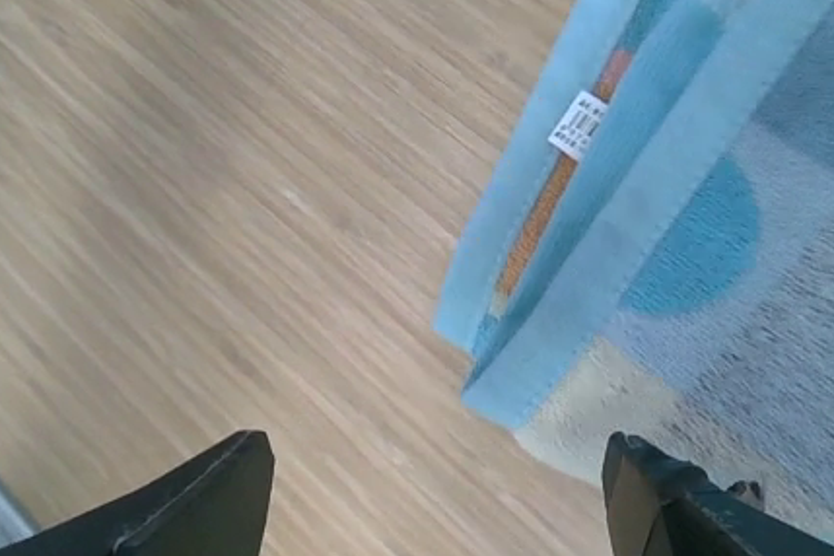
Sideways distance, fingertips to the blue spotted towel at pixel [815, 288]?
Approximately 8 cm to the right.
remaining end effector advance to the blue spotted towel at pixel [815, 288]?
Approx. 4 cm.
